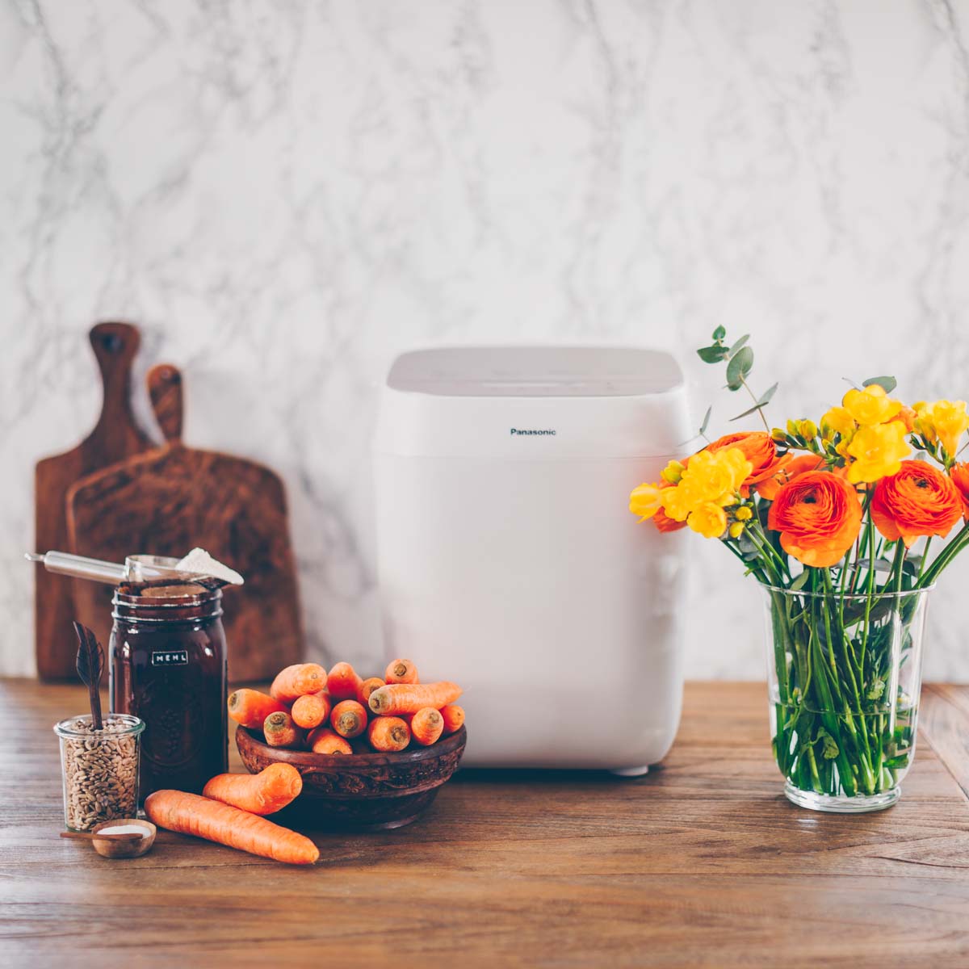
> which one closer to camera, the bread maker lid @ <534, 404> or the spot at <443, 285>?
the bread maker lid @ <534, 404>
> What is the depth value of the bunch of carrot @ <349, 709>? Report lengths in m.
approximately 1.24 meters
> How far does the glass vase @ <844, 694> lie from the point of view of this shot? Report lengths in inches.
approximately 50 inches
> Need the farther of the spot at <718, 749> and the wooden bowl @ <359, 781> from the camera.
the spot at <718, 749>
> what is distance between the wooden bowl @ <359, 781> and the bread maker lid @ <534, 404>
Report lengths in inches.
approximately 13 inches
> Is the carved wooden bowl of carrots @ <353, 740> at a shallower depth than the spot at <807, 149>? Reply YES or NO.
YES
